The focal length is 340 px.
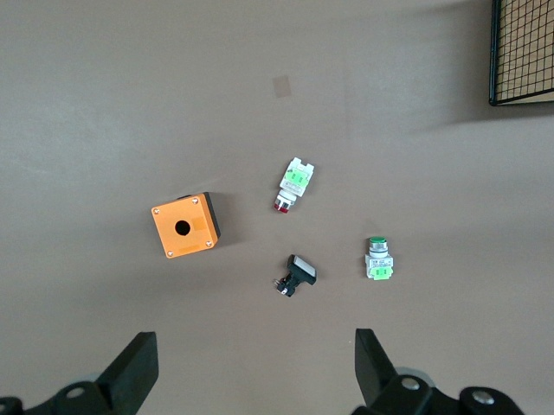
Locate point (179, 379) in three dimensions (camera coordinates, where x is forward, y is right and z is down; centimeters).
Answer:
(58.6, -17.6, 29.6)

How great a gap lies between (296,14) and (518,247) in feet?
1.669

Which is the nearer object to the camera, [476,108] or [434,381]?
[476,108]

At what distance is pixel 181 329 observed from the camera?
0.569 meters

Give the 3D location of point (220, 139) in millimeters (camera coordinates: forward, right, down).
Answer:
(513, -91, -110)

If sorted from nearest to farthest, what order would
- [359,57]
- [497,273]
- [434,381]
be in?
[359,57] → [497,273] → [434,381]

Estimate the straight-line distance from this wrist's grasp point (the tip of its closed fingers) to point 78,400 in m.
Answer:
0.082

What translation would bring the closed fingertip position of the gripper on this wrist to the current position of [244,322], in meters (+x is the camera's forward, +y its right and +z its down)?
(0.403, -0.049, 0.127)

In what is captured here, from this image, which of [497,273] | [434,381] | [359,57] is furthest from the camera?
[434,381]

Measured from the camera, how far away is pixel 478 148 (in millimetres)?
518

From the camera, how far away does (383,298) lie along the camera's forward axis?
561 millimetres

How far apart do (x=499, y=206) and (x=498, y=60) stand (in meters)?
0.221

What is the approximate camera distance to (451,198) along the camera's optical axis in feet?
1.744

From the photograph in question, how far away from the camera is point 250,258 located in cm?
54.8

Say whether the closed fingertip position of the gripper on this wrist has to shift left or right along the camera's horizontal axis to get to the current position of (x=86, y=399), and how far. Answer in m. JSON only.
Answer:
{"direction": "left", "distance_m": 0.047}

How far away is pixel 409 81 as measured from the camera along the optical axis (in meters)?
0.500

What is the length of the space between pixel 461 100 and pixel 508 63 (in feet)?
0.238

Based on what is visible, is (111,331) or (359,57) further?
(111,331)

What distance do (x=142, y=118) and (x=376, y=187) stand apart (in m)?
0.377

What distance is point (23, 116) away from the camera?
1.657 ft

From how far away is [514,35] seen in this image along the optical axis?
46.0 cm

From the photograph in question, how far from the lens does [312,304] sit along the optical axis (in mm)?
563

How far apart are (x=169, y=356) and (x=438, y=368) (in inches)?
18.57

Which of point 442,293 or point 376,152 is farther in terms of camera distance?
point 442,293

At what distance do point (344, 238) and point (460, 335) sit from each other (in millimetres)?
269

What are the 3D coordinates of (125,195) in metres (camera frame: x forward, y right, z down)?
(0.528, -0.244, -0.024)

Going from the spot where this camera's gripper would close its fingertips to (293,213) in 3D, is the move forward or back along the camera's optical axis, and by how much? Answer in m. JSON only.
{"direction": "forward", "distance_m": 0.370}
